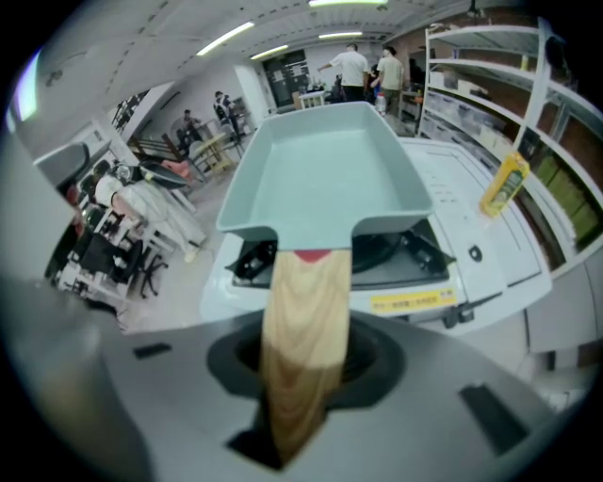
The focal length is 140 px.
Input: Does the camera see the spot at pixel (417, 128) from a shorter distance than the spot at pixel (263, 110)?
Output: yes
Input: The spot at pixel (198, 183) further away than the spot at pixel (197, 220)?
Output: yes
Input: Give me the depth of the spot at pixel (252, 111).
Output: 3.80 m
